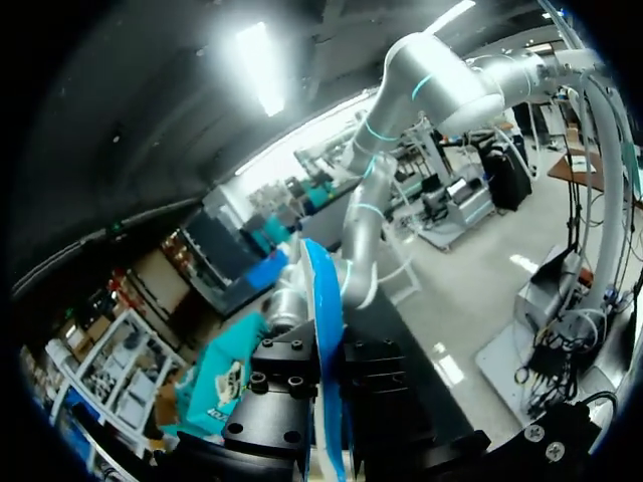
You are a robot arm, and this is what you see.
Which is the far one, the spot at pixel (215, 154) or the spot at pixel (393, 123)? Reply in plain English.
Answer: The spot at pixel (215, 154) is further away.
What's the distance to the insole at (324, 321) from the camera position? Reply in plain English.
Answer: 9 cm, roughly.
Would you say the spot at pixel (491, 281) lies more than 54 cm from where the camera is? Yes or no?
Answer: yes
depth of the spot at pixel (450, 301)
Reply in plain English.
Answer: The spot at pixel (450, 301) sits about 123 cm away.
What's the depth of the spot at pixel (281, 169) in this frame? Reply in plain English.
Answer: 403 cm, roughly.
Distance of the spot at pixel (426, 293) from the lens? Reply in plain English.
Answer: That's 145 cm.
